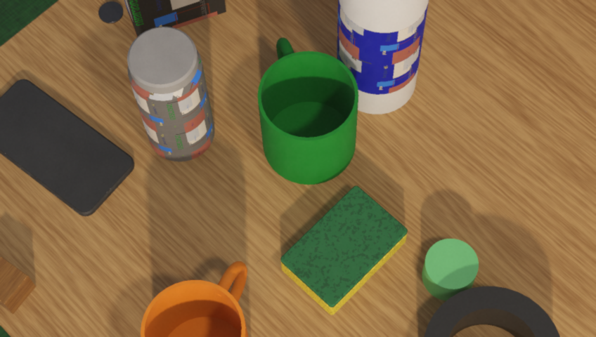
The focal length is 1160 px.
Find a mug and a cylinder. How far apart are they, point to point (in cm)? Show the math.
Mug: pixel (308, 111), depth ≈ 108.9 cm
Cylinder: pixel (449, 268), depth ≈ 99.2 cm
Difference in the image plane ≈ 18.4 cm
Depth difference = 108.9 − 99.2 = 9.7 cm
Straight-line distance = √(difference in the image plane² + depth difference²) = √(18.4² + 9.7²) = 20.8 cm
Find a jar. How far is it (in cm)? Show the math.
Pixel: (171, 93)
Edges: (137, 104), (205, 83)
Apparent size = √((205 − 137)² + (104 − 83)²) = 71 px
Physical size ≈ 6.0 cm
Depth = focal length × physical size / apparent size = 1160 × 6.0 / 71 = 98.0 cm
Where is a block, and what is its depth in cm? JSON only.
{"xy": [13, 286], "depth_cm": 99.6}
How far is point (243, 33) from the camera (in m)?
1.130
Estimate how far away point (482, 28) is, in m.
1.126
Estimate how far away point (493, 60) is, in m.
1.112
